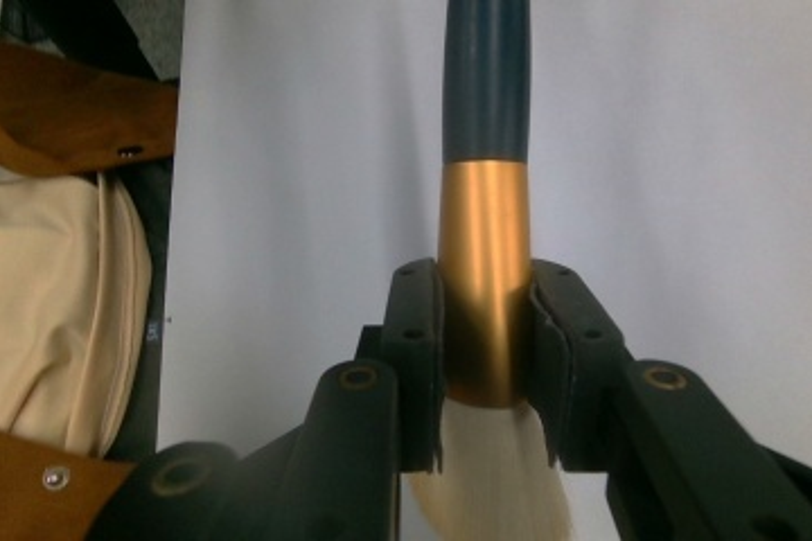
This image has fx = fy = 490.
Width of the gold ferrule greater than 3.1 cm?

no

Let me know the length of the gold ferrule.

3.9 cm

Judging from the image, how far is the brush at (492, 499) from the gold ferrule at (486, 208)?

4.6 cm

